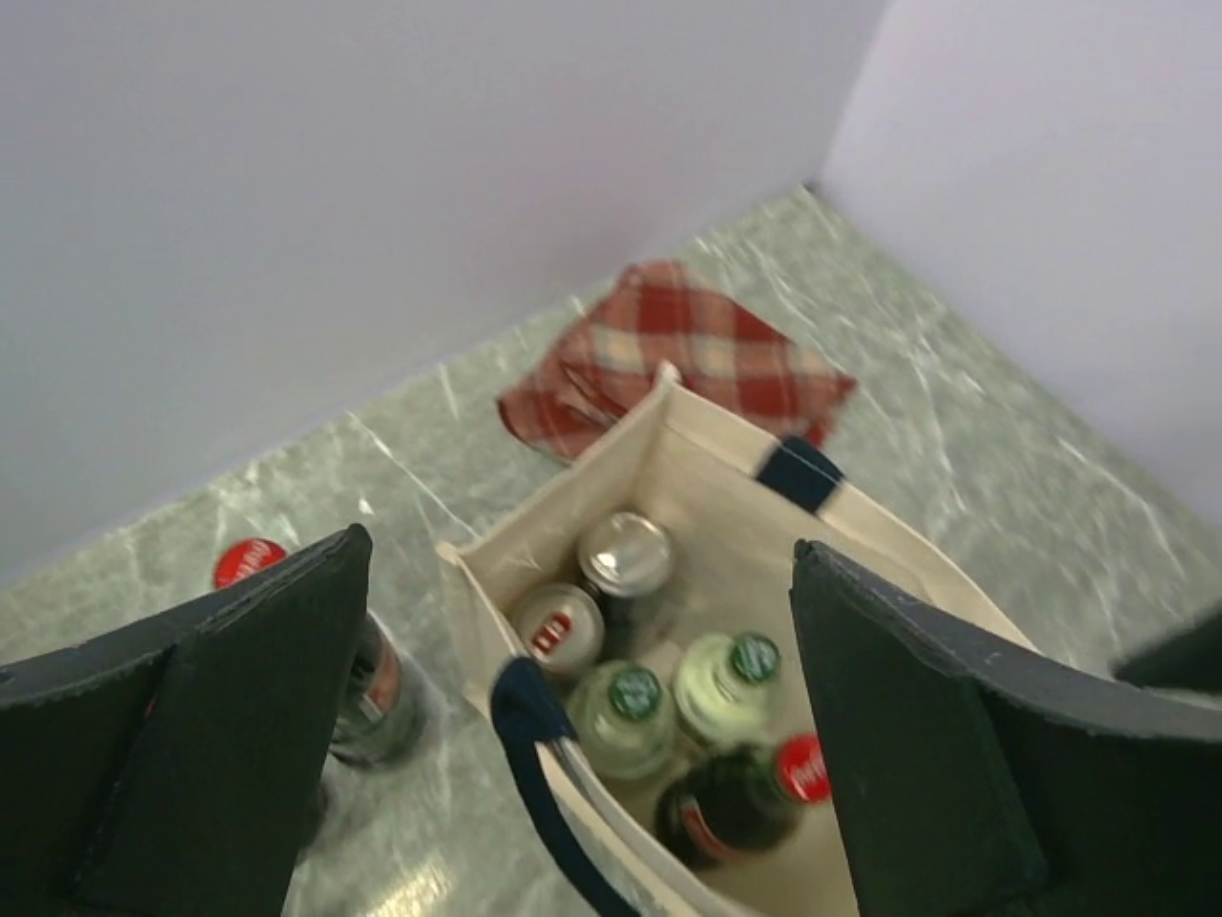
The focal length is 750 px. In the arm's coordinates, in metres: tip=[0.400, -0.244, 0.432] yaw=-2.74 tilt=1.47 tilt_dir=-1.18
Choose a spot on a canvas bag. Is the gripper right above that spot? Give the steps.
Canvas bag: at (736, 495)
Where the gripper would land: (550, 739)
Gap right in the picture ≈ 0.091 m
Gap up in the picture ≈ 0.136 m
Picture right, in the arm's axes = (cos(yaw), sin(yaw)) = (cos(-2.74), sin(-2.74)) = (-0.920, -0.391)
Picture up, in the arm's axes = (-sin(yaw), cos(yaw)) = (0.391, -0.920)
Move = gap right × picture right + gap up × picture up = 0.091 × (-0.920, -0.391) + 0.136 × (0.391, -0.920) = (-0.031, -0.161) m
Goal = tip + move = (0.400, -0.244) + (-0.031, -0.161) = (0.369, -0.405) m
Distance to move = √((-0.031)² + (-0.161)²) = 0.164 m
Lined up (within 0.02 m)? 0.164 ≥ 0.02, so no
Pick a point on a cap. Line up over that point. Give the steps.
Cap: at (625, 554)
Where the gripper would land: (550, 739)
Gap right in the picture ≈ 0.041 m
Gap up in the picture ≈ 0.132 m
Picture right, in the arm's axes = (cos(yaw), sin(yaw)) = (cos(-2.74), sin(-2.74)) = (-0.920, -0.391)
Picture up, in the arm's axes = (-sin(yaw), cos(yaw)) = (0.391, -0.920)
Move = gap right × picture right + gap up × picture up = 0.041 × (-0.920, -0.391) + 0.132 × (0.391, -0.920) = (0.014, -0.137) m
Goal = tip + move = (0.400, -0.244) + (0.014, -0.137) = (0.414, -0.381) m
Distance to move = √(0.014² + (-0.137)²) = 0.138 m
Lined up to begin with (within 0.02 m)? 0.138 ≥ 0.02, so no
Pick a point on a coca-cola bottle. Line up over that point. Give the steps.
Coca-cola bottle: at (739, 801)
Where the gripper would land: (550, 739)
Gap right in the picture ≈ 0.090 m
Gap up in the picture ≈ -0.008 m
Picture right, in the arm's axes = (cos(yaw), sin(yaw)) = (cos(-2.74), sin(-2.74)) = (-0.920, -0.391)
Picture up, in the arm's axes = (-sin(yaw), cos(yaw)) = (0.391, -0.920)
Move = gap right × picture right + gap up × picture up = 0.090 × (-0.920, -0.391) + (-0.008) × (0.391, -0.920) = (-0.086, -0.028) m
Goal = tip + move = (0.400, -0.244) + (-0.086, -0.028) = (0.314, -0.272) m
Distance to move = √((-0.086)² + (-0.028)²) = 0.090 m
Lined up to begin with (within 0.02 m)? 0.090 ≥ 0.02, so no
